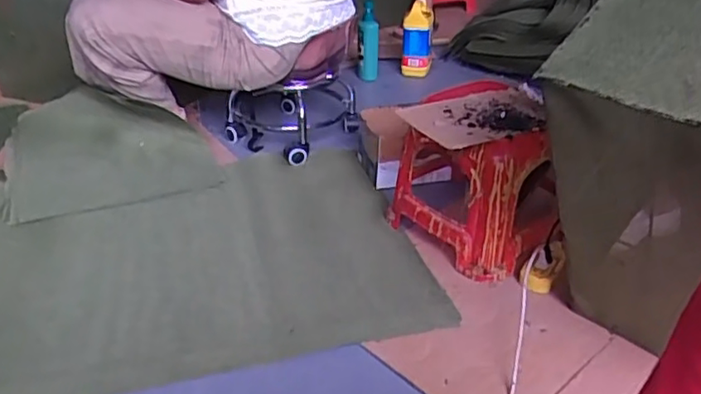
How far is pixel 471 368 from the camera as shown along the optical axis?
39.22 inches

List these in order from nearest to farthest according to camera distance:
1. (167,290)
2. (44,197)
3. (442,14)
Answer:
(167,290) < (44,197) < (442,14)

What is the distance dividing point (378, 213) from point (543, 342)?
45.9cm

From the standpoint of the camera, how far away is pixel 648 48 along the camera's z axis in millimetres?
715

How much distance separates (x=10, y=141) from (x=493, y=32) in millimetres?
1463

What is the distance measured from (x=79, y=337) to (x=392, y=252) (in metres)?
0.581

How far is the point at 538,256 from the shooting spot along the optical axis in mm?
1144

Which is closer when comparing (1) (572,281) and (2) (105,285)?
(1) (572,281)

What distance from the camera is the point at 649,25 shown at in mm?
734

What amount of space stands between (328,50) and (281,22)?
0.178 metres

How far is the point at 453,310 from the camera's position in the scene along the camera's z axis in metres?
1.100

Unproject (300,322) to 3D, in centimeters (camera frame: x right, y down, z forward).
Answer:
(-8.7, 21.5, 108.7)

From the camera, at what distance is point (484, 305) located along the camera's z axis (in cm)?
112.5

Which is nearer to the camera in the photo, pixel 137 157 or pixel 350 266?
pixel 350 266

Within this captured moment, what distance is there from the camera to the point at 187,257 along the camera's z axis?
121.8cm

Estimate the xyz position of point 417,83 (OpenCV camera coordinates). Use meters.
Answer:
(0.222, -0.382, 2.081)

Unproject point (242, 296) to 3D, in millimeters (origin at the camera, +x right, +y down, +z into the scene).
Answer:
(-196, 179, 1139)

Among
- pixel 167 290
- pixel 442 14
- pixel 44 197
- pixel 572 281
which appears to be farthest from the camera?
pixel 442 14

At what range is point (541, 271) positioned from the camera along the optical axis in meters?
1.164

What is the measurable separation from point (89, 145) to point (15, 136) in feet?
0.612

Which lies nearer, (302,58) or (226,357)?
(226,357)

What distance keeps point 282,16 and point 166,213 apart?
48.9cm

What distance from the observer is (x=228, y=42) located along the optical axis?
1.348 metres
